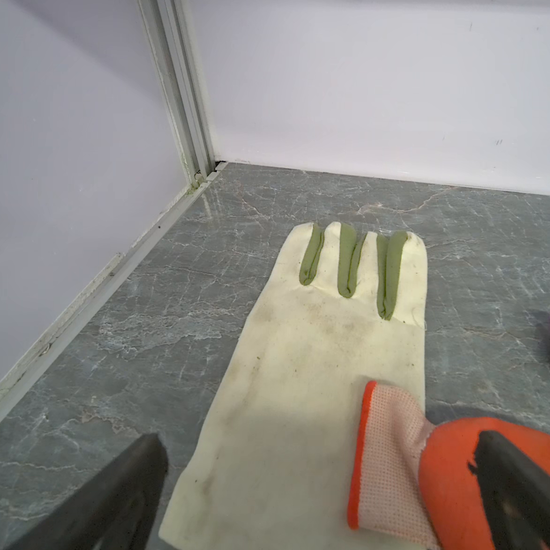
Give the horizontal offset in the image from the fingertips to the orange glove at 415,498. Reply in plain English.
Estimate: 5 cm to the right.
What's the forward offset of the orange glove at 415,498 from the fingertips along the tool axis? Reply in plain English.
About 3 cm.
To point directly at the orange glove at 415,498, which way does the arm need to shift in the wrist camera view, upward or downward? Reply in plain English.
Go down to aim at the orange glove at 415,498.
